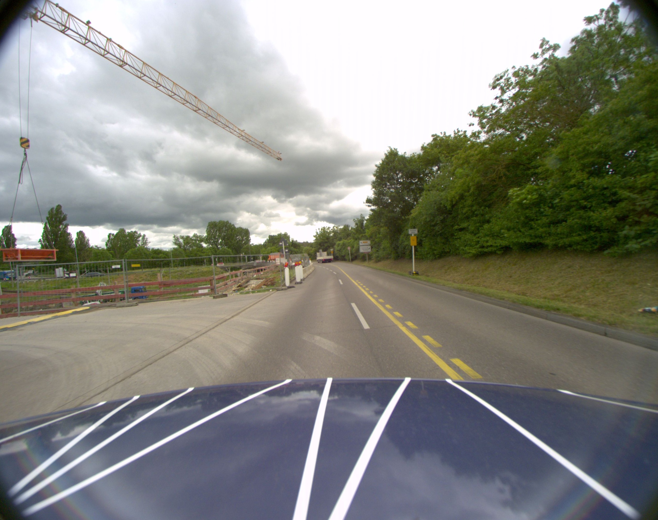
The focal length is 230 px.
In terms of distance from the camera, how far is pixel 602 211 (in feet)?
19.5

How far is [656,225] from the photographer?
5021mm

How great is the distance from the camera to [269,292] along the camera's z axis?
517 inches

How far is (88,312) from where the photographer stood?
9341 mm

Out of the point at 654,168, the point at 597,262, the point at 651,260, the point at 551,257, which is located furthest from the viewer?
the point at 551,257

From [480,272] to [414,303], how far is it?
194 inches

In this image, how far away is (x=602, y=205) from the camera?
5911 millimetres

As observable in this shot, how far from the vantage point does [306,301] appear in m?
9.49

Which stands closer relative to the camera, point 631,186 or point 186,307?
point 631,186

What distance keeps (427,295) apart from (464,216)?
5909mm

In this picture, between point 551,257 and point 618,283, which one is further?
point 551,257

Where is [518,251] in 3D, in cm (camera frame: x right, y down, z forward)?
(702, -40, 862)

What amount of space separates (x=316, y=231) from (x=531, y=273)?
67.9 metres

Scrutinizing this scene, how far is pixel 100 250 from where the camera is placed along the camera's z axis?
3149 inches

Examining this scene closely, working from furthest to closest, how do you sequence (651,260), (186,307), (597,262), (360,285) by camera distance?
(360,285), (186,307), (597,262), (651,260)

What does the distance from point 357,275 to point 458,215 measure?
9.13m

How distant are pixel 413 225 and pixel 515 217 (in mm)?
10206

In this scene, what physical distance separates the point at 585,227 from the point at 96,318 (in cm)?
1585

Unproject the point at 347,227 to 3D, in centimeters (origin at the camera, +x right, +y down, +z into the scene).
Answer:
(459, -957, 6228)

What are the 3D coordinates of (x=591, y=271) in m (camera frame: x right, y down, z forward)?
(7.14, 0.24, 6.32)

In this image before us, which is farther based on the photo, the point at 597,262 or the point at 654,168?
the point at 597,262

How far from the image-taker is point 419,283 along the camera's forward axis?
11.8m

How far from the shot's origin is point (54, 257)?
71.1 ft
